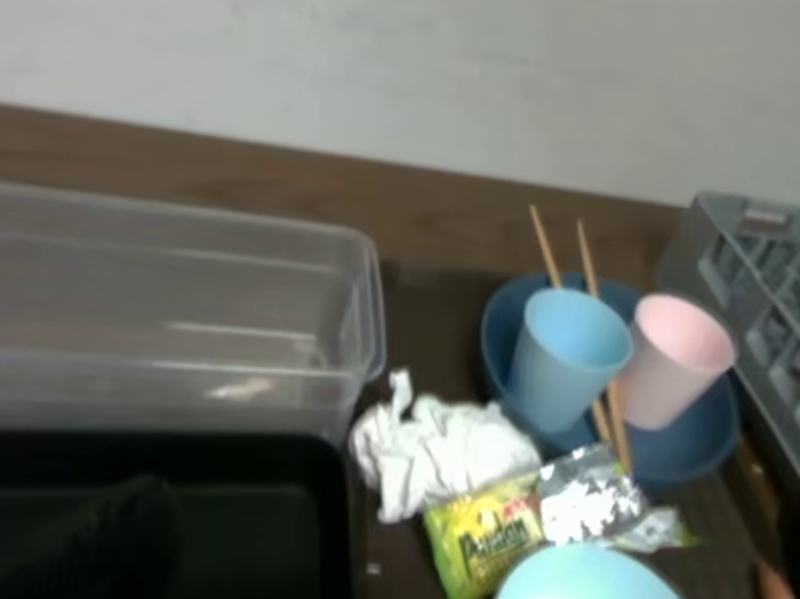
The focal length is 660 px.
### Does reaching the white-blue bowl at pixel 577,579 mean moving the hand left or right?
Right

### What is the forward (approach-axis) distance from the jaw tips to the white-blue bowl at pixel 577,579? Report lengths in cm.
About 18.5 cm

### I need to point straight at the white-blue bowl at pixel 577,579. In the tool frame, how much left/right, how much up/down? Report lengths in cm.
5.5 cm to the right, 24.0 cm down

